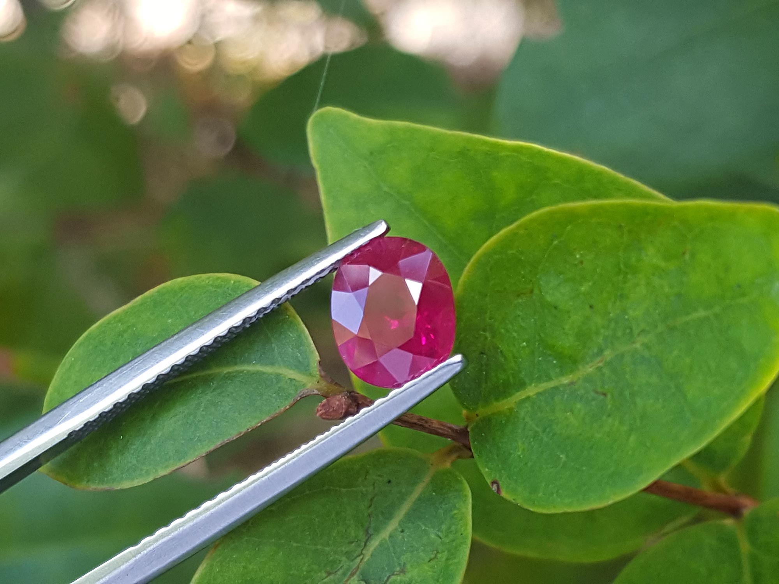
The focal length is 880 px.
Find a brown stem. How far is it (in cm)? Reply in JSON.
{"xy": [459, 435], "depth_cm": 4.6}
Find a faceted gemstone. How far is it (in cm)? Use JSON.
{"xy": [392, 310], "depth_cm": 4.3}
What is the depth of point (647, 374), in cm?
4.0
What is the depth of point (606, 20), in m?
0.067
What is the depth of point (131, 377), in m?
0.046
